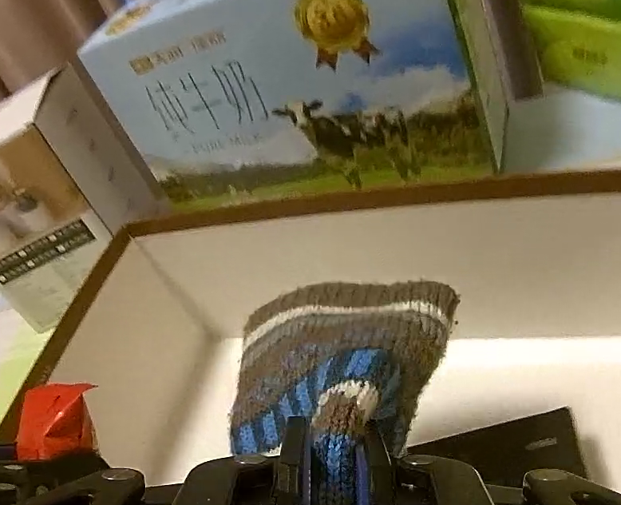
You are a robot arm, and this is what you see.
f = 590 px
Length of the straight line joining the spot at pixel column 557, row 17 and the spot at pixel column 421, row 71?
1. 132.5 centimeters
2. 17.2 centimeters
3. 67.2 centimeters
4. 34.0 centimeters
2
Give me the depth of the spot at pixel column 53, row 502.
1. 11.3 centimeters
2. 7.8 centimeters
2
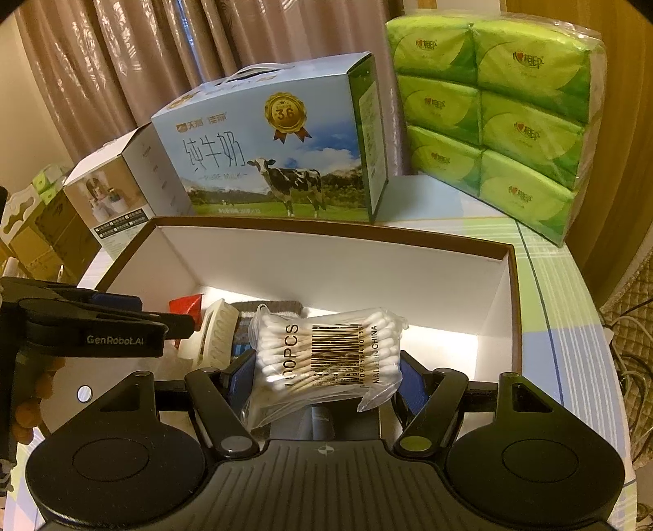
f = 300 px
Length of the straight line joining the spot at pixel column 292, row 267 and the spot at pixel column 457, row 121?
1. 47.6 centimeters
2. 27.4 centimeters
2
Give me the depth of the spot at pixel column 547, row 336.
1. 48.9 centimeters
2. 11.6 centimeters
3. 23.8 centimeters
3
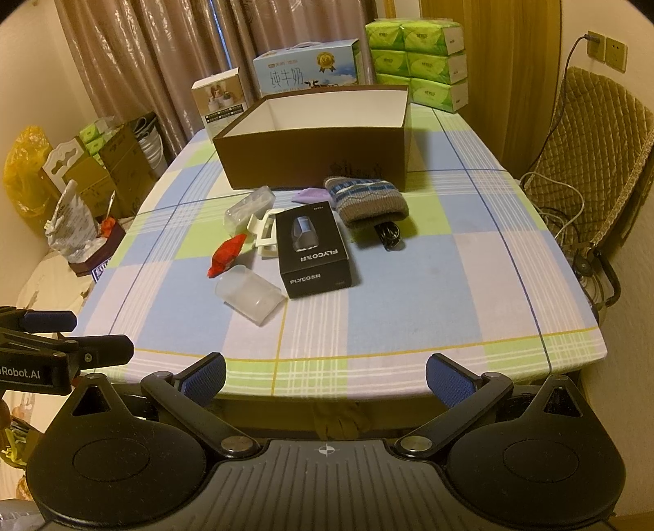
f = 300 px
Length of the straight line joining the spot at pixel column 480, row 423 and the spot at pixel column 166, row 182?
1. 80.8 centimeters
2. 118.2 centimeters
1
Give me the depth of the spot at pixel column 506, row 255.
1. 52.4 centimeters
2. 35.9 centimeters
2
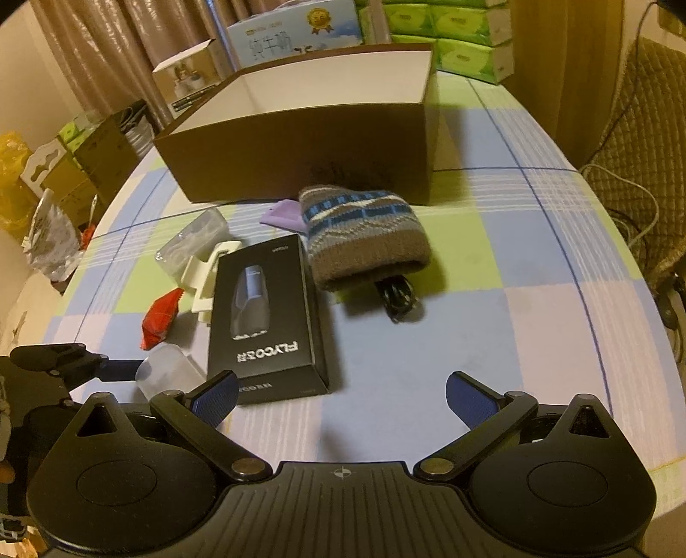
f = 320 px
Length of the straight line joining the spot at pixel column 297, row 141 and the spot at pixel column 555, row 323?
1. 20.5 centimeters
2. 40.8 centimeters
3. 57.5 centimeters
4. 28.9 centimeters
4
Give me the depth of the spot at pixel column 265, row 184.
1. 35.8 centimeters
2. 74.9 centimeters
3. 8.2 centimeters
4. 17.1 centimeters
1
